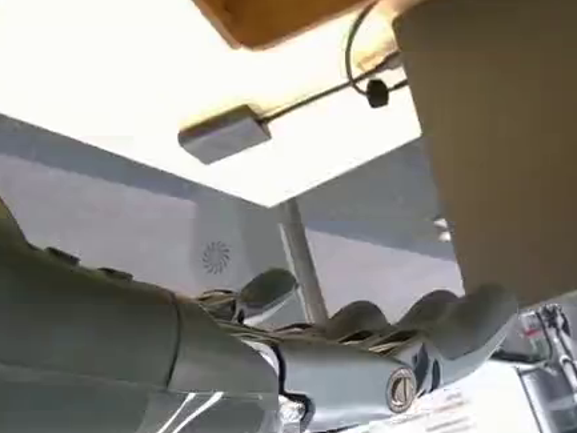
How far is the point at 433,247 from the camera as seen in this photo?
13.704ft

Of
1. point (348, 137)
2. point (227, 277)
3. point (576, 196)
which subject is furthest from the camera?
point (227, 277)

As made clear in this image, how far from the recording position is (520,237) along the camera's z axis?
28.3cm

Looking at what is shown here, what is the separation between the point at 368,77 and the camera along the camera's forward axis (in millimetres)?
482

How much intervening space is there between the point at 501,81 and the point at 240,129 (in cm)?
24.5

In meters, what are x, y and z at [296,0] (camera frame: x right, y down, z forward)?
(0.003, -0.082, 0.215)

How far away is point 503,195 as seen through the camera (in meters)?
0.300

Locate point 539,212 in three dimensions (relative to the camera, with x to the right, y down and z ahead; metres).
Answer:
(0.129, -0.002, 0.284)

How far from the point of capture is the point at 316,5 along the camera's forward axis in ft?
0.695

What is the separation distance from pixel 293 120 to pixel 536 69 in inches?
10.08

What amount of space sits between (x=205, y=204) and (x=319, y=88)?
1201mm

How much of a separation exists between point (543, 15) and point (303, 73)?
0.202 m

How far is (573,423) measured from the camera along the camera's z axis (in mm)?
5328

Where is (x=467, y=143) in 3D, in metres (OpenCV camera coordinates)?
(0.106, -0.043, 0.329)

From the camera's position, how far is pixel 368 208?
3115 mm

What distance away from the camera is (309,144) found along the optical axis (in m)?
0.589

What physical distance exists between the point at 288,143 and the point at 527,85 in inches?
11.39

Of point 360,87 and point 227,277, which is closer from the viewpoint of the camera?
point 360,87

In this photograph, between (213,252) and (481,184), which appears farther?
(213,252)

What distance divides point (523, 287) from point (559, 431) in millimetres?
6011

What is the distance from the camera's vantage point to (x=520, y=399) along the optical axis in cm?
553.2

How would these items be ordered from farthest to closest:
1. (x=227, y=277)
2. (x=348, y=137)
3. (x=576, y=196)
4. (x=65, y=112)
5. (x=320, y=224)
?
(x=320, y=224), (x=227, y=277), (x=348, y=137), (x=65, y=112), (x=576, y=196)
